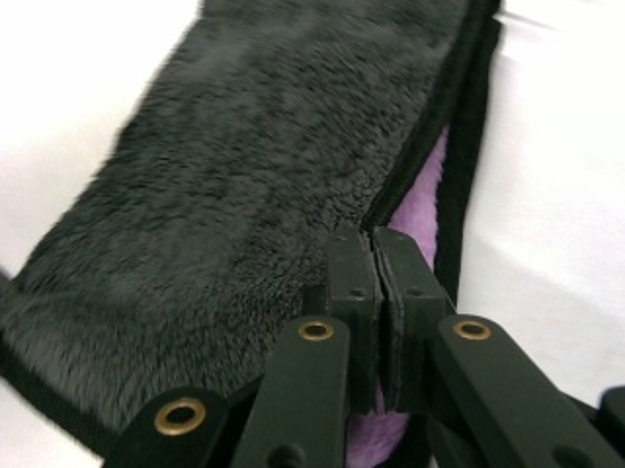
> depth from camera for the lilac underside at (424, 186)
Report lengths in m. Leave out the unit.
0.146
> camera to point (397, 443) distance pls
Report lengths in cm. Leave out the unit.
9.3
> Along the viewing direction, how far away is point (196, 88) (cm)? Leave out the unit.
19.1
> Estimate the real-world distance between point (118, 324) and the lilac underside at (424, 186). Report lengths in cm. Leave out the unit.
11.1
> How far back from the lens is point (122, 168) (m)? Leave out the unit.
0.180
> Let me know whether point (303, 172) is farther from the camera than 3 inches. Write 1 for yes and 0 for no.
1
